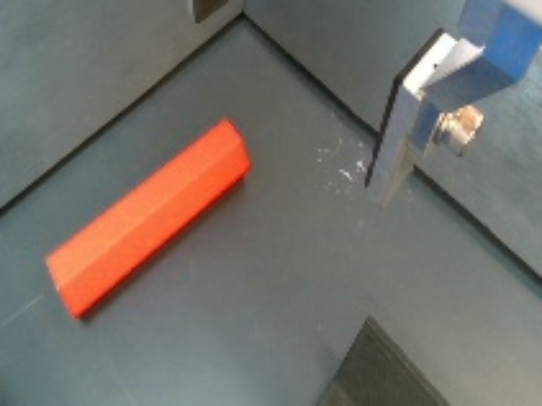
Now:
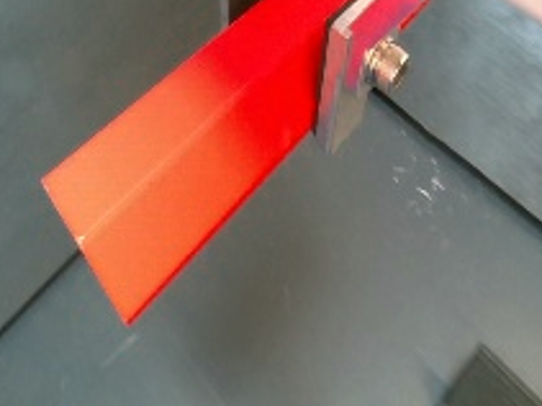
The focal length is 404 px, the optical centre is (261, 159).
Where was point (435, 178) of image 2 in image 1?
[359, 160]
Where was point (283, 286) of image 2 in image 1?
[190, 258]
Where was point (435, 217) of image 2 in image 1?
[354, 198]
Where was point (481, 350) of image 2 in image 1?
[368, 323]
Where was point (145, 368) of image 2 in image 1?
[43, 329]
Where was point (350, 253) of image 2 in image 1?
[262, 229]
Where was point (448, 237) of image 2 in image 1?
[365, 218]
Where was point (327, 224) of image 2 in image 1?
[242, 201]
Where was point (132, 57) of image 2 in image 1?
[56, 32]
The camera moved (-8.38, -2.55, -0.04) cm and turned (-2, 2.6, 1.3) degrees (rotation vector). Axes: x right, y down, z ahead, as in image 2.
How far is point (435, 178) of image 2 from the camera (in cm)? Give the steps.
Match in image 1: (359, 160)
Lens distortion: small
With the camera's turn undone = (359, 160) rotated by (2, -2.6, -1.3) degrees = (340, 144)
Shift in x = 340 - 435 = -95 px
Pixels from centre = 340 - 261 = 79 px
Depth = (focal length * move right - pixels from centre * move ahead) / shift = (404 * (-8.38) - 79 * (-0.04)) / (-95) = (-3385.52 - (-3.16)) / (-95) = -3382.36 / (-95) = 35.6 cm
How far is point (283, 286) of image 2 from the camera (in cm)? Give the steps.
Match in image 1: (190, 258)
Lens distortion: small, but non-square pixels can throw off triangulation
Estimated depth: about 30.8 cm
